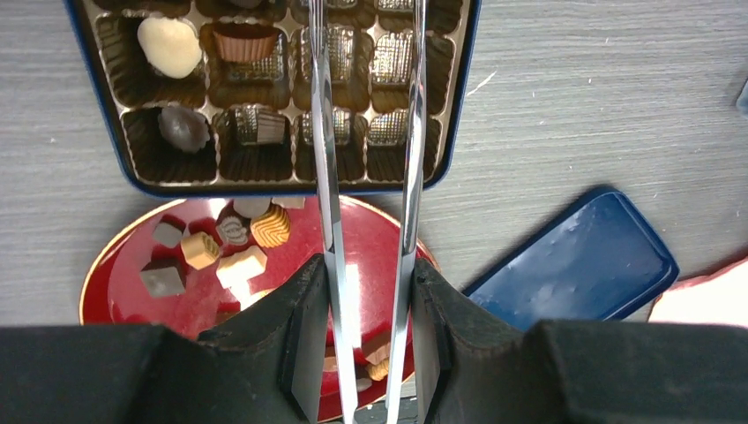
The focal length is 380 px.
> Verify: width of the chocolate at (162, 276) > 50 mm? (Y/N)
N.
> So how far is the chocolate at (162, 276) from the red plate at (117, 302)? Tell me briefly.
Roughly 69 mm in a straight line.
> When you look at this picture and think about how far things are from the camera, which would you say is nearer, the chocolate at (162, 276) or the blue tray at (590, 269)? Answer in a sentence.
The closer one is the chocolate.
